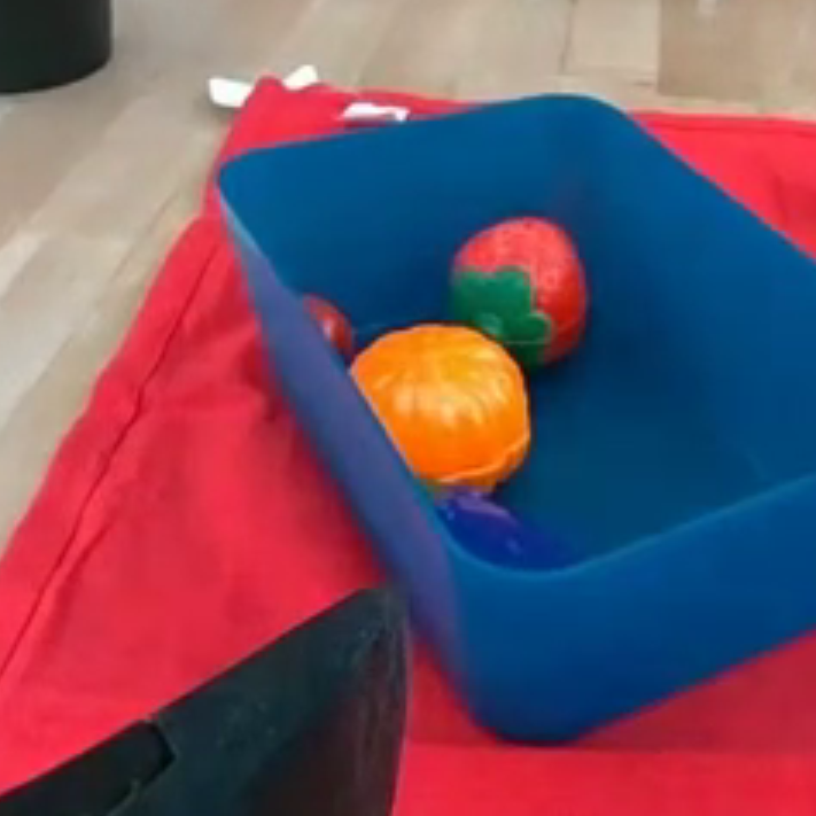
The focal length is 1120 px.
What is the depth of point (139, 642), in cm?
25.8
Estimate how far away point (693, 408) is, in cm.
33.6
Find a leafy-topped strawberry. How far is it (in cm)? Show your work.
Location: (518, 266)
Edges: (452, 292), (583, 292)
Size in pixels = 583 − 452 = 131 px
Real size ≈ 3.8 cm
Depth = focal length × real size / size in pixels = 1120 × 3.8 / 131 = 32.5 cm
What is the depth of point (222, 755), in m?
0.071
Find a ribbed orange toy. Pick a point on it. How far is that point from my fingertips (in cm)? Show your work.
Where the fingertips would meet: at (662, 643), depth ≈ 11.0 cm
Ribbed orange toy: at (432, 370), depth ≈ 28.4 cm
Forward = object depth − fingertip depth = 28.4 − 11.0 = 17.4 cm
Right of the fingertips ≈ -4.2 cm
Down from the fingertips ≈ -3.9 cm
Distance = √(forward² + right² + down²) = √(17.4² + (-4.2)² + (-3.9)²) = 18.3 cm
